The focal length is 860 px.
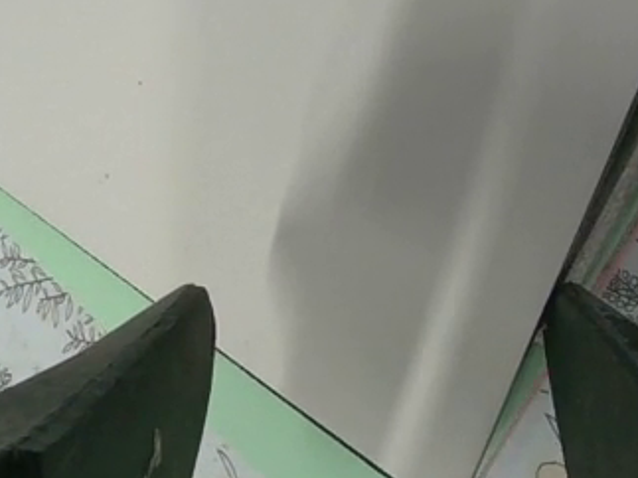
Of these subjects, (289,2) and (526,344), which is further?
(289,2)

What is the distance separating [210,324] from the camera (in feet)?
0.498

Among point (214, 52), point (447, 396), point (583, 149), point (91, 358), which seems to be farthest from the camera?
point (214, 52)

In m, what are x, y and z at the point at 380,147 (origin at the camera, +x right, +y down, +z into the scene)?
(0.011, -0.017, 0.154)

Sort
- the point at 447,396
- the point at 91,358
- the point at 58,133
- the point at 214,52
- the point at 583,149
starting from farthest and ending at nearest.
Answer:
the point at 58,133 → the point at 214,52 → the point at 447,396 → the point at 583,149 → the point at 91,358

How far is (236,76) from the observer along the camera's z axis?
0.175 meters

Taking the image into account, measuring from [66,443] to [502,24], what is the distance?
93 millimetres

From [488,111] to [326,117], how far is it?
0.034 m

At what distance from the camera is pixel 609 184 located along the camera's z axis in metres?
0.134

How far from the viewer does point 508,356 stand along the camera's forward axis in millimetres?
144

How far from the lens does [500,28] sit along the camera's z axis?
0.138 meters

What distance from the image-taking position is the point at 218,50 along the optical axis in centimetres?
17.7

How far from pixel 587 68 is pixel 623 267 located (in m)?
0.050

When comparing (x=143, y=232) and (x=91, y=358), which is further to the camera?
(x=143, y=232)

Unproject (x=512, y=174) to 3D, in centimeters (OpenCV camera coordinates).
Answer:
(3.2, -1.1, 13.9)

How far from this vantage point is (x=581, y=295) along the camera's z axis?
0.437 feet

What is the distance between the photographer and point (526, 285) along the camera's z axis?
0.140 metres

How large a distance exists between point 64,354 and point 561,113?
16.8 cm

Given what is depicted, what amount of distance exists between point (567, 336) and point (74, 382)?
0.241 feet

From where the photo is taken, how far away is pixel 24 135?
0.724 feet

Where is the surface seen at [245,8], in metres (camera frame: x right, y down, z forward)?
(-0.014, -0.046, 0.172)

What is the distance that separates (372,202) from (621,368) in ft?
0.213

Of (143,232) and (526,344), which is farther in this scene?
(143,232)
